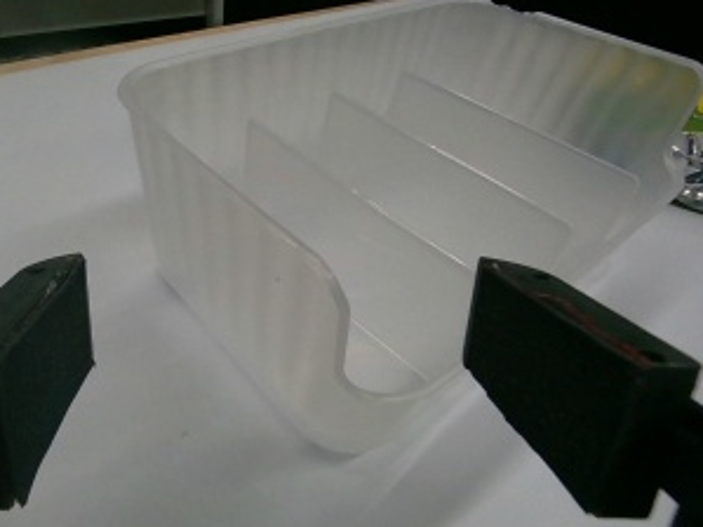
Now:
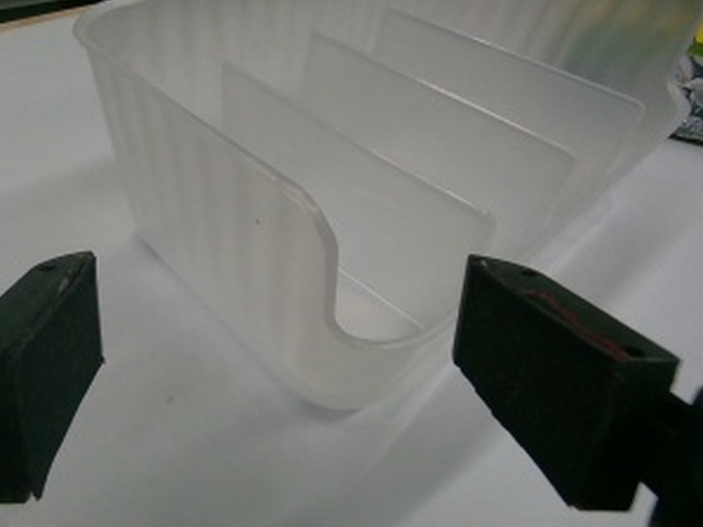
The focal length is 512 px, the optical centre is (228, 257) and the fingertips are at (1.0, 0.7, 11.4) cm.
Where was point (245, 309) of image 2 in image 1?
[259, 355]
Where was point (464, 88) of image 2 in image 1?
[471, 152]
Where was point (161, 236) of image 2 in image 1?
[183, 280]
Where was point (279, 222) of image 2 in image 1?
[297, 283]
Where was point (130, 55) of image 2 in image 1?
[165, 112]
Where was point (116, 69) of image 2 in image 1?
[152, 131]
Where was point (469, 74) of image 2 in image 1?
[476, 139]
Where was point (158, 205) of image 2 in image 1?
[183, 250]
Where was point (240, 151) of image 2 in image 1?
[264, 217]
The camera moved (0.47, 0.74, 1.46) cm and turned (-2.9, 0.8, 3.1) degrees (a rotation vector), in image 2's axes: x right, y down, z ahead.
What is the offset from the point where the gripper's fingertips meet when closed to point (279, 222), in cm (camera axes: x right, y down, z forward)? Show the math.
Same point in image 1: (297, 283)
Lens distortion: small
Without the rotation = (297, 283) rotated by (2.9, -0.8, -3.1) degrees = (290, 253)
Disparity in y = 253 - 222 = 31 px
Pixels from centre = 253 - 257 = -4 px
Depth = (focal length × move down - pixels from centre × move ahead) / disparity = (512 × 0.74 - (-4) × 1.46) / 31 = (378.88 - (-5.84)) / 31 = 384.72 / 31 = 12.4 cm
Right of the camera = (x - centre x) × depth / focal length = (279 - 228) × 12.4 / 512 = 1.2 cm
Down from the camera = (y - centre y) × depth / focal length = (222 - 257) × 12.4 / 512 = -0.8 cm
Offset = (right, down, depth) - fingertips = (1.2, -0.8, 12.4) - (1.0, 0.7, 11.4) = (0.2, -1.5, 1.0) cm
If I closed now, would that point be between the fingertips? maybe
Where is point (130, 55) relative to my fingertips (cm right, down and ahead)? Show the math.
Same point in image 1: (165, 112)
Lens distortion: small
Without the rotation = (165, 112) rotated by (2.9, -0.8, -3.1) degrees = (148, 87)
Disparity in y = 87 - 55 = 32 px
Pixels from centre = 87 - 257 = -170 px
Depth = (focal length × move down - pixels from centre × move ahead) / disparity = (512 × 0.74 - (-170) × 1.46) / 32 = (378.88 - (-248.2)) / 32 = 627.08 / 32 = 19.6 cm
Right of the camera = (x - centre x) × depth / focal length = (130 - 228) × 19.6 / 512 = -3.8 cm
Down from the camera = (y - centre y) × depth / focal length = (55 - 257) × 19.6 / 512 = -7.7 cm
Offset = (right, down, depth) - fingertips = (-3.8, -7.7, 19.6) - (1.0, 0.7, 11.4) = (-4.8, -8.4, 8.2) cm
If I closed now, would that point be between the fingertips? no
